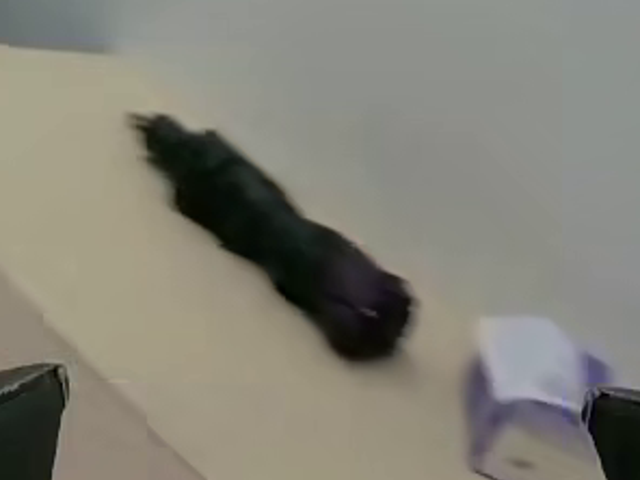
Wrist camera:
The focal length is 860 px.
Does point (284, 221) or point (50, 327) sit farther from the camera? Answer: That's point (284, 221).
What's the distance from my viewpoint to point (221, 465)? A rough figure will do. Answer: It's about 43 centimeters away.
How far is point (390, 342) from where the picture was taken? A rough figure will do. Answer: That's 58 centimeters.
